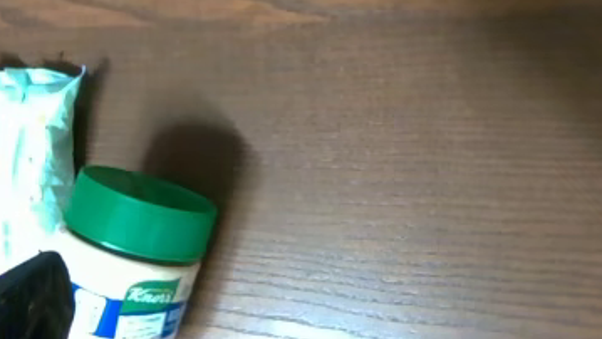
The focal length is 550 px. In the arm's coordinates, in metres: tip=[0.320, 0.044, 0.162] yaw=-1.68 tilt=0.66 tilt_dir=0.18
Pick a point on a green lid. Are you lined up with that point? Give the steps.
Green lid: at (133, 212)
Spot straight below the gripper: (413, 239)
Offset right in the picture ≈ -0.110 m
Offset up in the picture ≈ 0.011 m
Picture right, in the arm's axes = (cos(yaw), sin(yaw)) = (cos(-1.68), sin(-1.68)) = (-0.109, -0.994)
Picture up, in the arm's axes = (-sin(yaw), cos(yaw)) = (0.994, -0.109)
Move = offset right * picture right + offset up * picture up = -0.110 * (-0.109, -0.994) + 0.011 * (0.994, -0.109) = (0.023, 0.108) m
Target = tip + move = (0.320, 0.044) + (0.023, 0.108) = (0.343, 0.152) m
Distance to move = sqrt(0.023^2 + 0.108^2) = 0.110 m
Lined up (within 0.02 m)? 0.110 >= 0.02, so no
